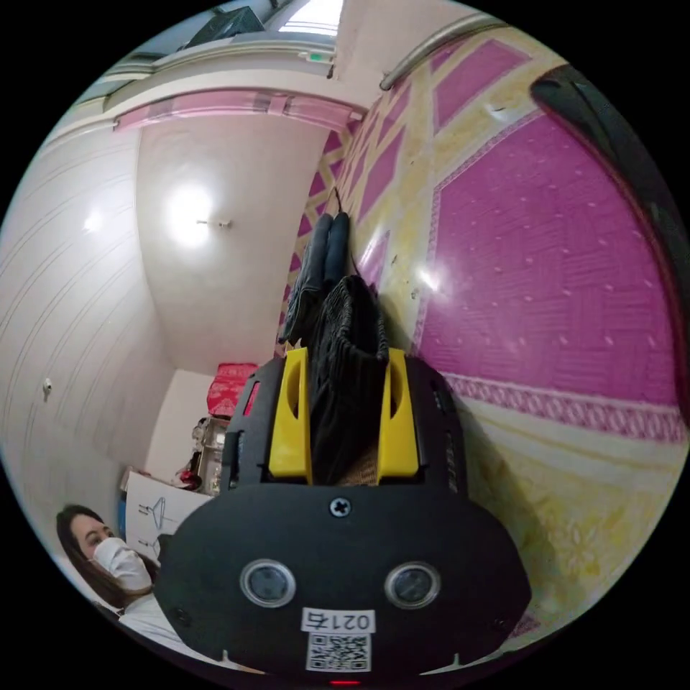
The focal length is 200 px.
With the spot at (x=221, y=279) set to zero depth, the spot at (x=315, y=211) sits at -0.46 m.
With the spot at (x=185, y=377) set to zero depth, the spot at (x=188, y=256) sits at -1.53 m.
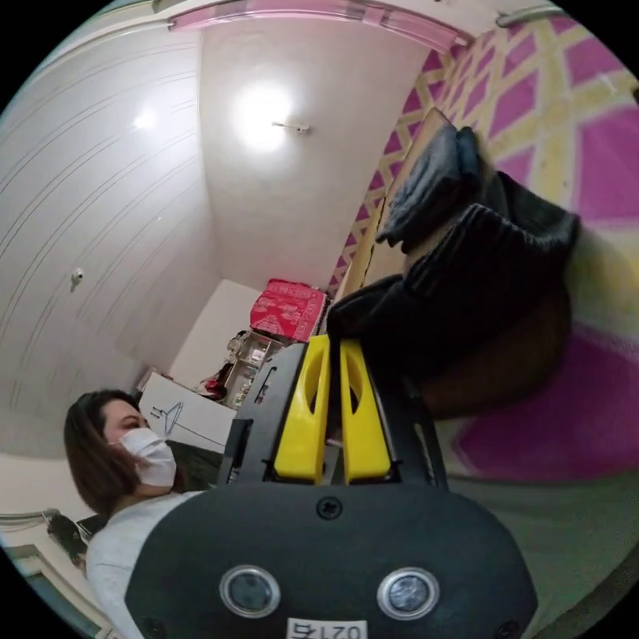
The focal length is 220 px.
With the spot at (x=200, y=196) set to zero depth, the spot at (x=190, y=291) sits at 0.86 m.
